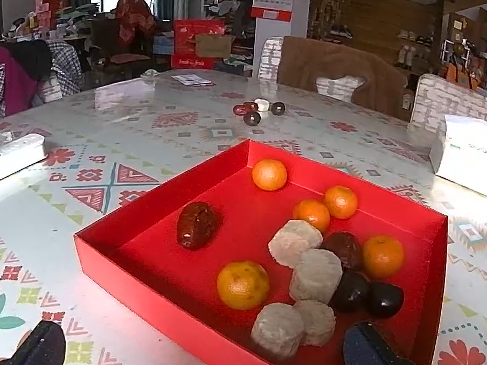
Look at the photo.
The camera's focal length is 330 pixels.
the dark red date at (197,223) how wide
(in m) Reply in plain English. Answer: To fit around the dark red date at (197,223), the fingers should spread 0.032 m.
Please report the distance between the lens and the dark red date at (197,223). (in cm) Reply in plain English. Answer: The distance between the lens and the dark red date at (197,223) is 25.2 cm.
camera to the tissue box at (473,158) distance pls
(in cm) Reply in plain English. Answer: Relative to the camera, the tissue box at (473,158) sits at a depth of 36.5 cm.
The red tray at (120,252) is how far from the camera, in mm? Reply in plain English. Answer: Measured from the camera, the red tray at (120,252) is 254 mm away.
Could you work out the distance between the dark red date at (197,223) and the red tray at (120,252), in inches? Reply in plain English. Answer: Measured point to point, the dark red date at (197,223) and the red tray at (120,252) are 2.5 in apart.
